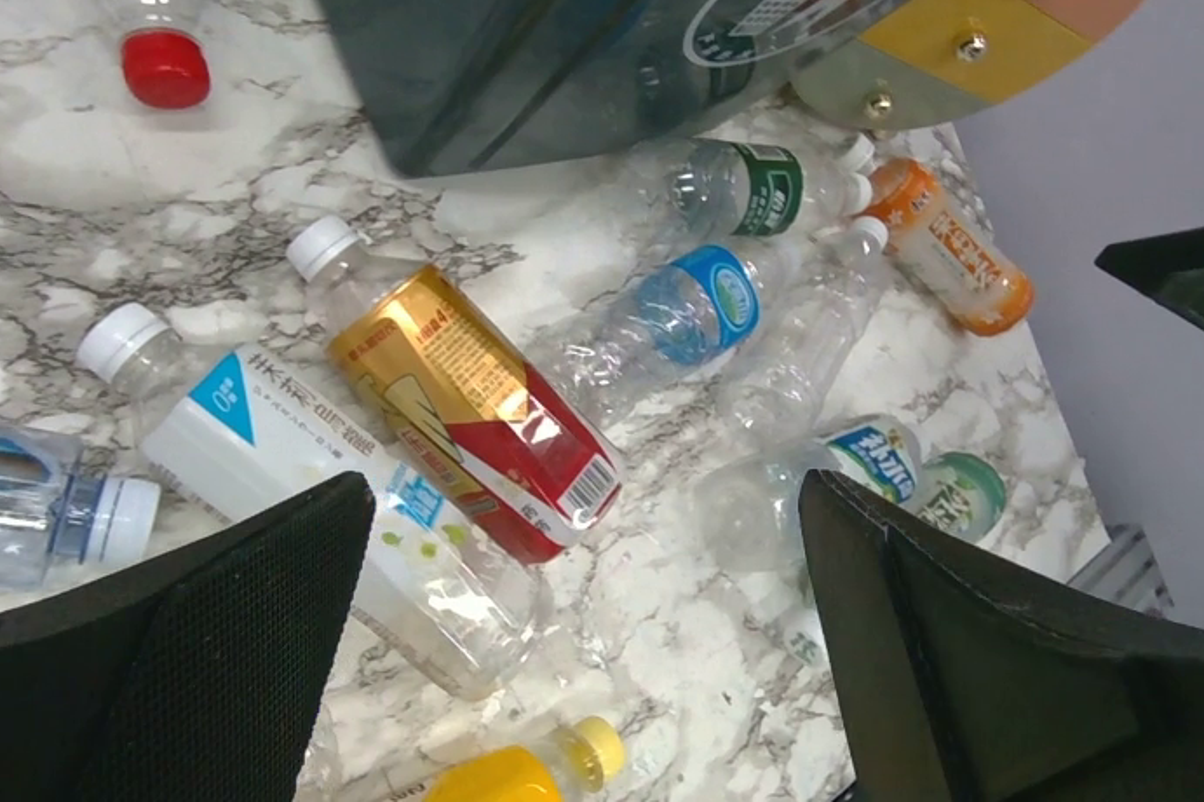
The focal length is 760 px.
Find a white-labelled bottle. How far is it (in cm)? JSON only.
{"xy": [246, 440], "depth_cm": 27.7}
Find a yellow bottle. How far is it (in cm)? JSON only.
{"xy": [560, 768], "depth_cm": 36.2}
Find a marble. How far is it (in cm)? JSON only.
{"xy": [67, 201], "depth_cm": 31.6}
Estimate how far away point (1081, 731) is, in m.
0.061
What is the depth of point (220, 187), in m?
0.353
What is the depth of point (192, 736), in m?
0.087
